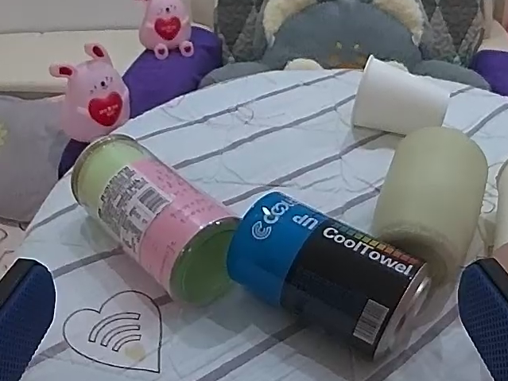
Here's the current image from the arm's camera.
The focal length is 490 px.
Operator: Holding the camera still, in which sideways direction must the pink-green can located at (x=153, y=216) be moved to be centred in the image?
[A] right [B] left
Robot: A
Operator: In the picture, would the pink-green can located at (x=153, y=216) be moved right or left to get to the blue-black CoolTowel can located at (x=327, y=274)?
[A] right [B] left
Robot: A
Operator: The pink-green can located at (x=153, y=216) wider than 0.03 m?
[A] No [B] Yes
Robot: B
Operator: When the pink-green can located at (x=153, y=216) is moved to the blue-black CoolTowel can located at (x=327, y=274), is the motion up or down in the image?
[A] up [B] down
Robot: B
